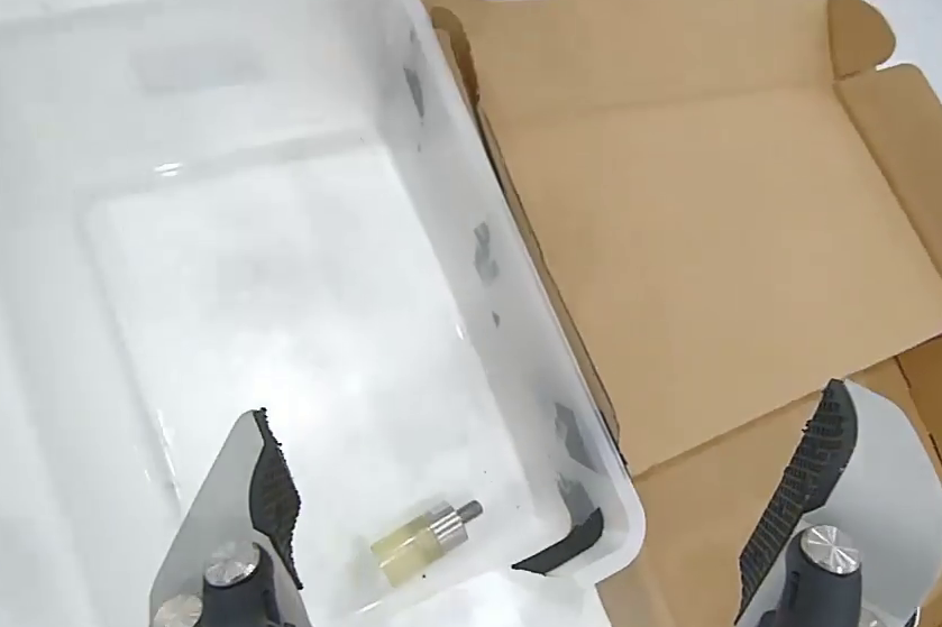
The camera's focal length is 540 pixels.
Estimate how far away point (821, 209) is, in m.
0.36
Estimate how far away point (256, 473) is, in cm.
10.0
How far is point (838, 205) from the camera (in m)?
0.36
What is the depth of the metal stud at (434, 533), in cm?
26.8
